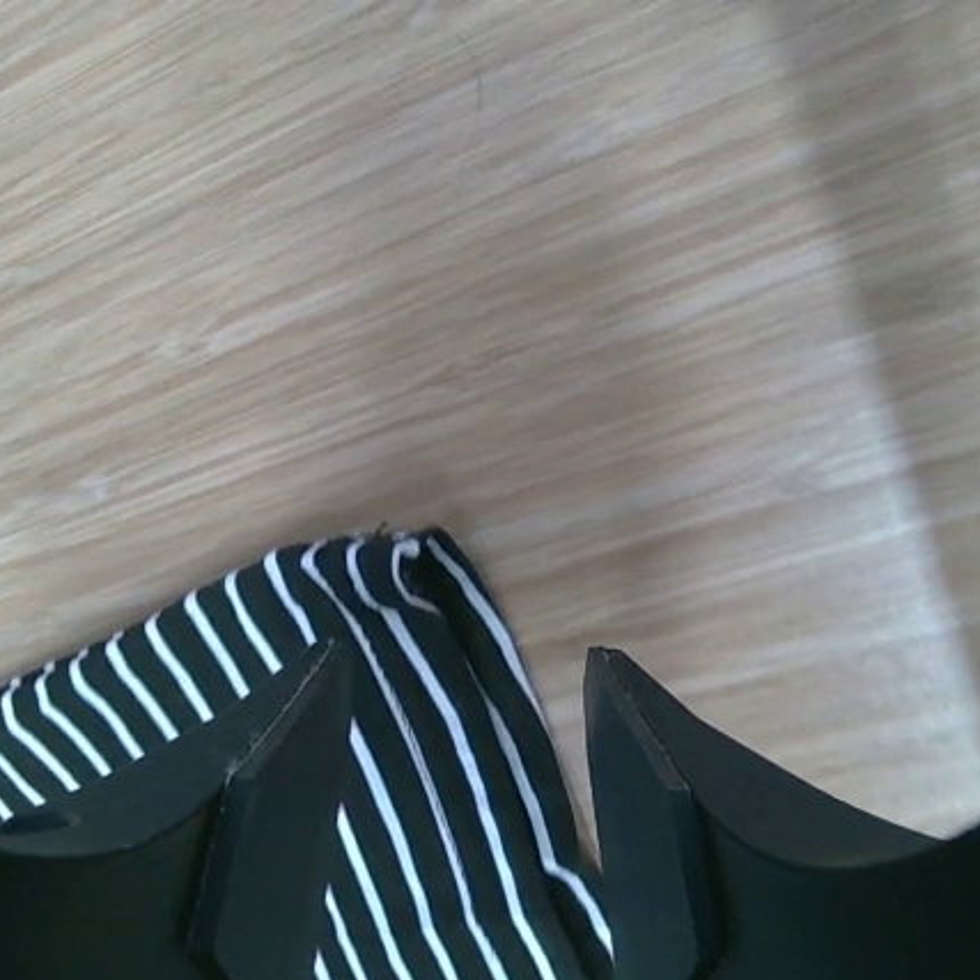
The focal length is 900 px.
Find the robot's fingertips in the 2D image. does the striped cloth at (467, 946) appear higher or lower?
lower
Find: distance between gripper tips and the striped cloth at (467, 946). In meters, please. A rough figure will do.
approx. 0.07 m
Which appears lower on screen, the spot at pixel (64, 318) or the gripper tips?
the gripper tips
